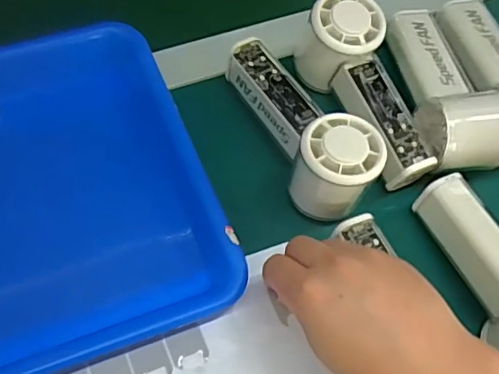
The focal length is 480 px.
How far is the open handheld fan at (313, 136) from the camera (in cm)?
36.2
